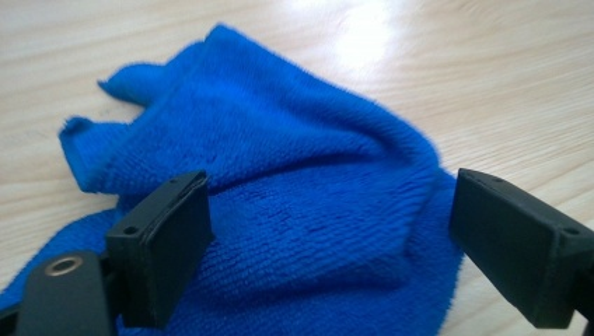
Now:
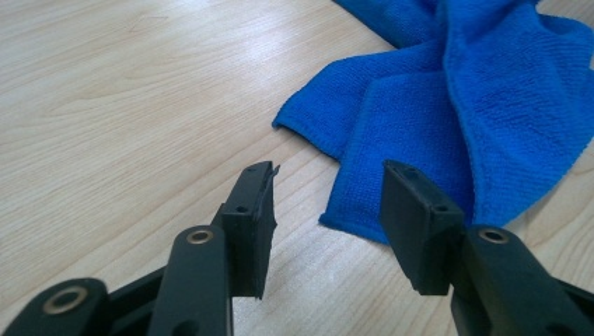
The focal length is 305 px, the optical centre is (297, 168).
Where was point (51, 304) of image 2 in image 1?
on the gripper
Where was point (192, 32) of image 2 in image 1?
[408, 41]
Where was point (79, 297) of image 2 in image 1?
on the gripper
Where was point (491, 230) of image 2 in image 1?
on the gripper
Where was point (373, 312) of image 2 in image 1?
out of view
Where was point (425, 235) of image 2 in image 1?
on the gripper
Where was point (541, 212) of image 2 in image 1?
out of view
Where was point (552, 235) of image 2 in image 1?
out of view
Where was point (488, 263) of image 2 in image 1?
on the gripper
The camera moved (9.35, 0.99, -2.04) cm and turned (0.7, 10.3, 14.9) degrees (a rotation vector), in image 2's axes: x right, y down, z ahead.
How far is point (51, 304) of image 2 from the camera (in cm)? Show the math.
Match in image 1: it moves with the camera, so can't triangulate
Estimated depth ≈ 5.0 cm
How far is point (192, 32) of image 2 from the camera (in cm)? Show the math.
Match in image 1: (408, 41)
Lens distortion: small
Without the rotation = (408, 41) rotated by (-0.7, -10.3, -14.9) degrees = (316, 34)
Shift in x = 316 - 192 = 124 px
Pixels from centre = 316 - 297 = 19 px
Depth = (focal length * move right - pixels from centre * move ahead) / shift = (305 * 9.35 - 19 * (-2.04)) / 124 = (2851.75 - (-38.76)) / 124 = 2890.51 / 124 = 23.3 cm
